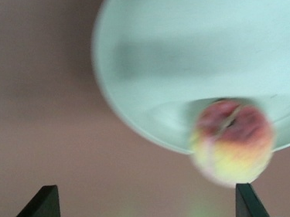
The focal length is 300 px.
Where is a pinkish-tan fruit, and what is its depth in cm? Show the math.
Position in the image: (233, 141)
Endpoints: (193, 130), (271, 156)
Size in pixels = √((271 - 193)² + (156 - 130)²) = 82 px
Real size ≈ 7.0 cm
Depth = focal length × real size / size in pixels = 300 × 7.0 / 82 = 25.6 cm
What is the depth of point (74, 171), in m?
0.40
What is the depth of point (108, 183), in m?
0.41
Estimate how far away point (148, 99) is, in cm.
29.3
